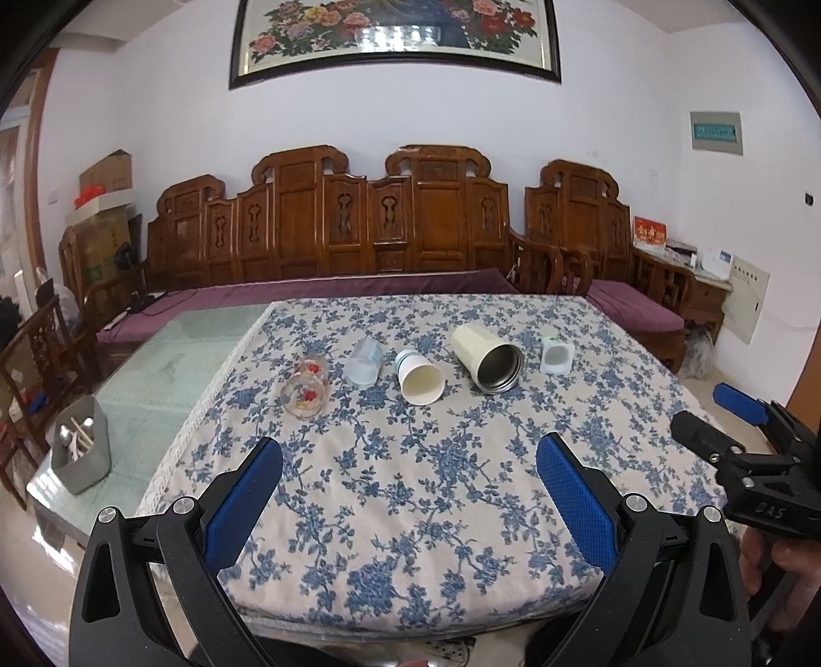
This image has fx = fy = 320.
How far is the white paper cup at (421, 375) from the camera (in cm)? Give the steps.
Physical size: about 6.8 cm
Edges: (399, 381), (441, 371)
Size in the image = sqrt((441 - 399)^2 + (381 - 371)^2) = 43 px
Depth = focal length * physical size / size in the image = 320 * 6.8 / 43 = 50.6 cm
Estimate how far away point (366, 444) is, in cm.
41.7
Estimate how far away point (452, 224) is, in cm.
145.3
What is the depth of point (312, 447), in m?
0.412
